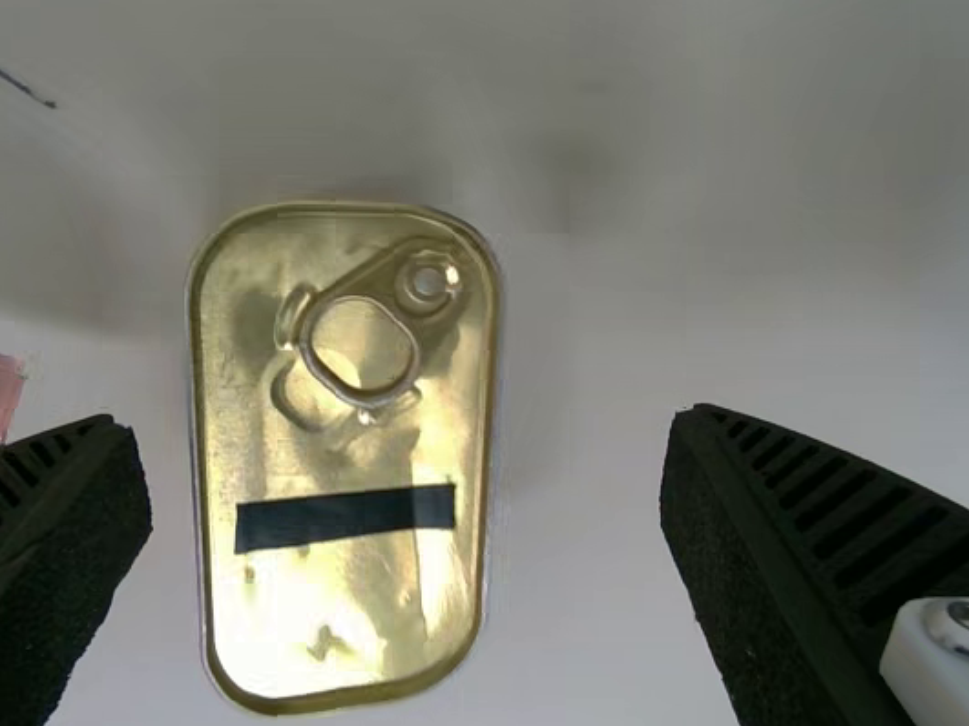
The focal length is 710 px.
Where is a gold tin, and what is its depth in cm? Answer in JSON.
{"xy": [345, 316], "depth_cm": 16.6}
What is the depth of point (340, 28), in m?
0.17
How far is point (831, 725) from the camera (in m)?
0.07
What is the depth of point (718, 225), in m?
0.21
